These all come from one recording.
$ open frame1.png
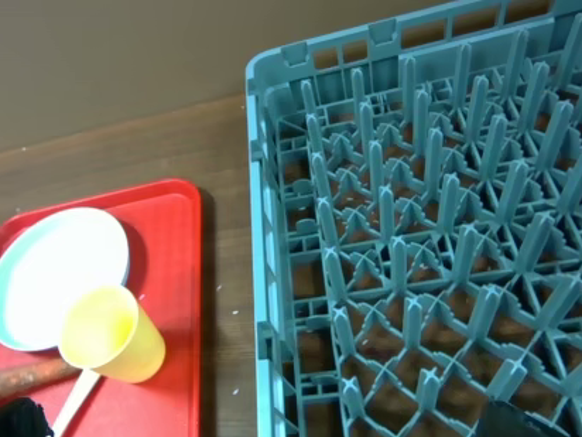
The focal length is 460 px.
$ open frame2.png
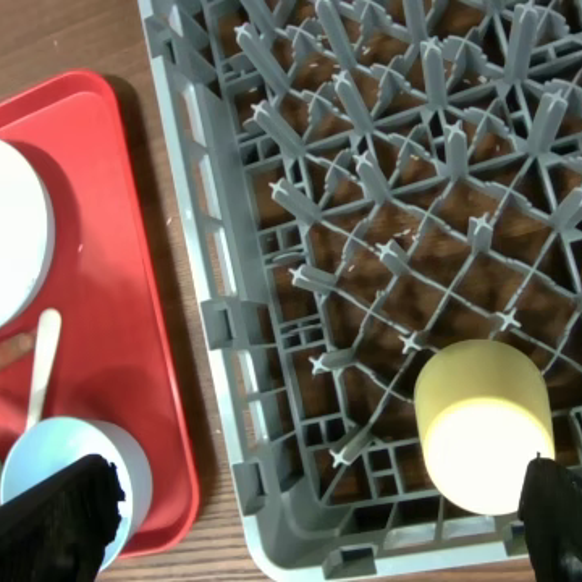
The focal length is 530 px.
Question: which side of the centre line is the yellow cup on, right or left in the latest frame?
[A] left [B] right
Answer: B

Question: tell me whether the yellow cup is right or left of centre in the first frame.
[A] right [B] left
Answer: B

